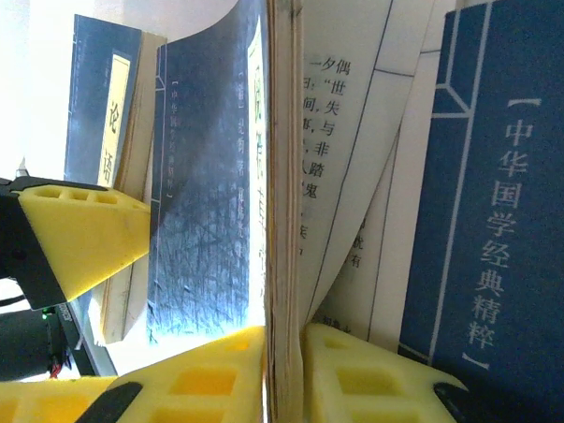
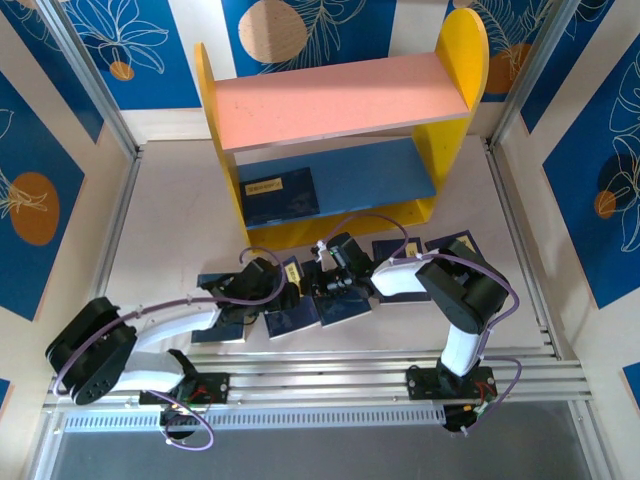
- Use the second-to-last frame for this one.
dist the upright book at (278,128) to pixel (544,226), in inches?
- 2.1 in
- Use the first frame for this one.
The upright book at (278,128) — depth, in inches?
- 3.0 in
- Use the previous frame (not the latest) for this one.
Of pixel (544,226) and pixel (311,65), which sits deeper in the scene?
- pixel (311,65)
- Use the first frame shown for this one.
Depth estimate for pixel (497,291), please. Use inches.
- 2.8 in
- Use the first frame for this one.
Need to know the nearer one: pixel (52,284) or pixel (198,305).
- pixel (198,305)
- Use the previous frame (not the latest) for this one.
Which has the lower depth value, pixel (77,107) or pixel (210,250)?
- pixel (210,250)
